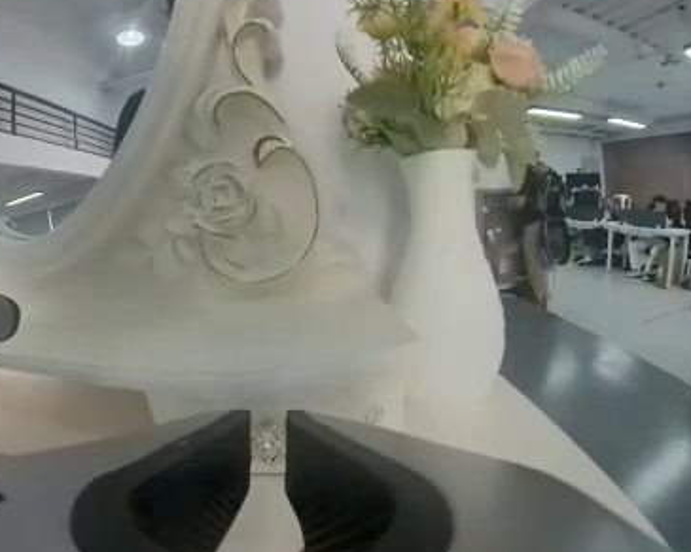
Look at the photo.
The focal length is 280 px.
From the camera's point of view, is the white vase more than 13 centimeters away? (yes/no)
Yes.
